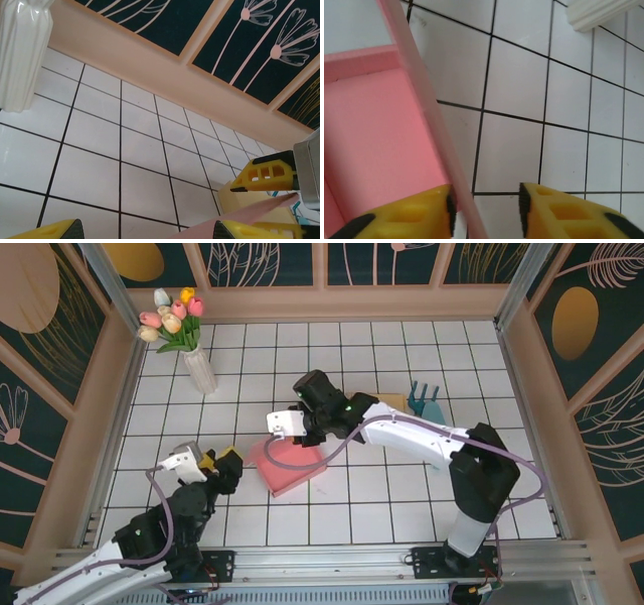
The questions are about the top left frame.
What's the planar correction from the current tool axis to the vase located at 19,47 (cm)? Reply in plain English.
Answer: Depth aside, aligning with the vase located at 19,47 needs a move of 16.2 centimetres left and 5.0 centimetres up.
